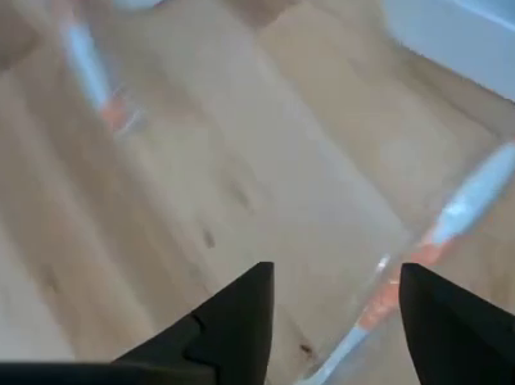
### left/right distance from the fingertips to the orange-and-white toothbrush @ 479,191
73 millimetres to the right

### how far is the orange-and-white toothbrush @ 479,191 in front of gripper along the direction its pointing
86 millimetres

